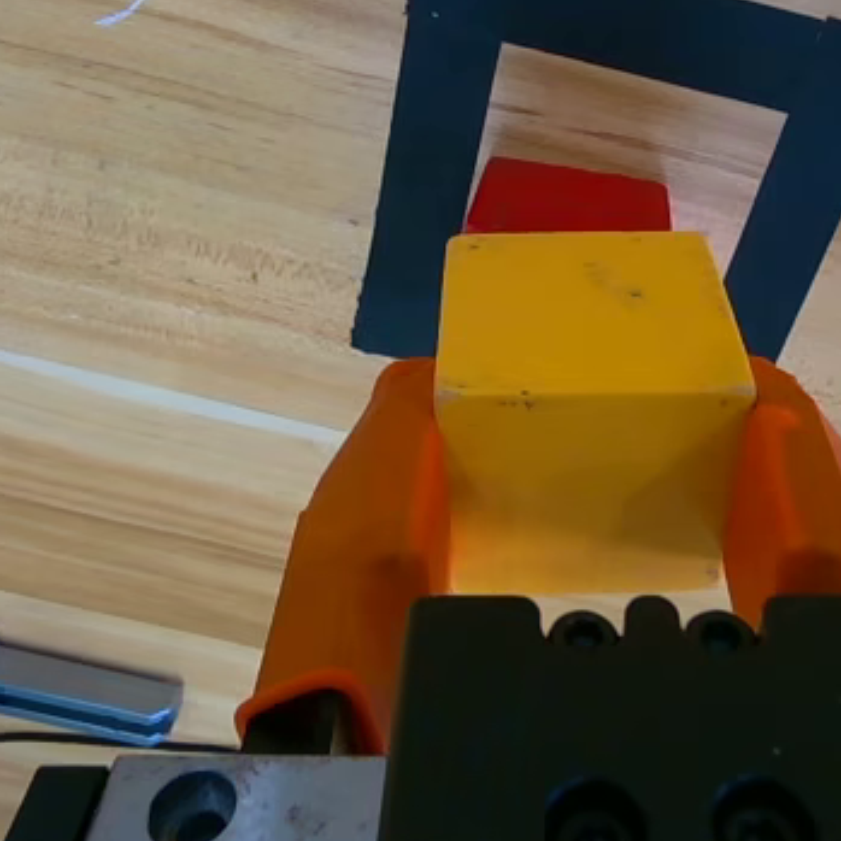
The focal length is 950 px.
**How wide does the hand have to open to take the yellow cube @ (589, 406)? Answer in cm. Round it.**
4 cm

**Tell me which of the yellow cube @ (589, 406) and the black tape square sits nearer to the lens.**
the yellow cube

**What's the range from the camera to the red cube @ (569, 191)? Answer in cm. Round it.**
20 cm

